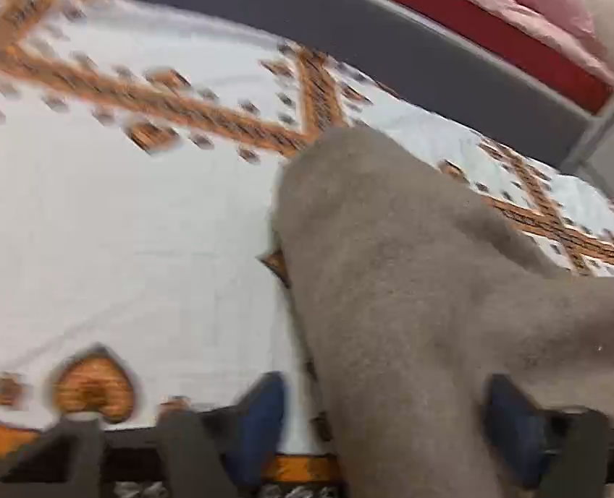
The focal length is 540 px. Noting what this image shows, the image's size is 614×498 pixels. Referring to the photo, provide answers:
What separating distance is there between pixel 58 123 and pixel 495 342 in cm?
19.8

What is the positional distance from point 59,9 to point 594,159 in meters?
1.178

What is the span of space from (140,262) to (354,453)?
9.9 cm

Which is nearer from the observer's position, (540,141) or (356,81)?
(356,81)

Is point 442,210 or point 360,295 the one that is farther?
point 442,210

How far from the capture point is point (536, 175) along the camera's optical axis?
460 millimetres

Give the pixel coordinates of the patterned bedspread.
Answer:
(59, 203)

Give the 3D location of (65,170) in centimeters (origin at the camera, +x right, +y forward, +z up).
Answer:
(-9.7, 19.8, 3.1)

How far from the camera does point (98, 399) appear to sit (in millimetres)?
140

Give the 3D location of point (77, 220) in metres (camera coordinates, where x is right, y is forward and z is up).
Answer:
(-0.084, 0.184, 0.010)

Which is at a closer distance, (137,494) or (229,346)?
(137,494)

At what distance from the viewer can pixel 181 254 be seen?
196 mm

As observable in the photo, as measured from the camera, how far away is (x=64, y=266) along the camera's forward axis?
16.7cm

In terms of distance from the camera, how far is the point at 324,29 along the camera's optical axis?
895 mm

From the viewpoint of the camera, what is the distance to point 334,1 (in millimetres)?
865

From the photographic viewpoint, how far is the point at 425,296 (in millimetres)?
162

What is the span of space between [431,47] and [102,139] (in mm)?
851

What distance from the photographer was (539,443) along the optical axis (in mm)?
95
